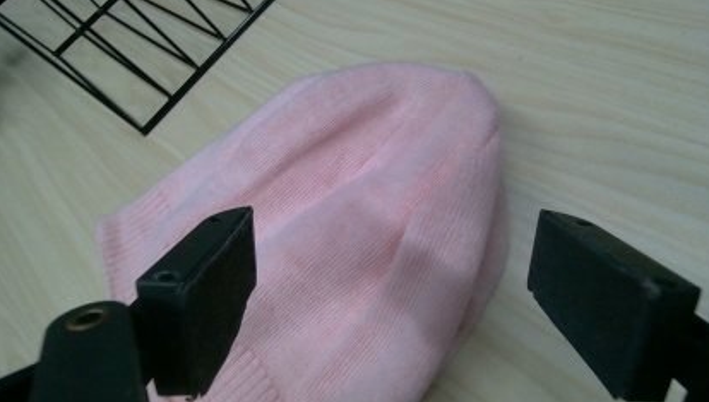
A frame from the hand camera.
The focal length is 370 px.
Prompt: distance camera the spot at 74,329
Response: Roughly 5.9 cm.

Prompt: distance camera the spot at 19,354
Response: Roughly 23.0 cm.

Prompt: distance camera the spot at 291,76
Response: Roughly 25.8 cm.

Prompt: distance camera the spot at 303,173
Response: Roughly 18.8 cm.

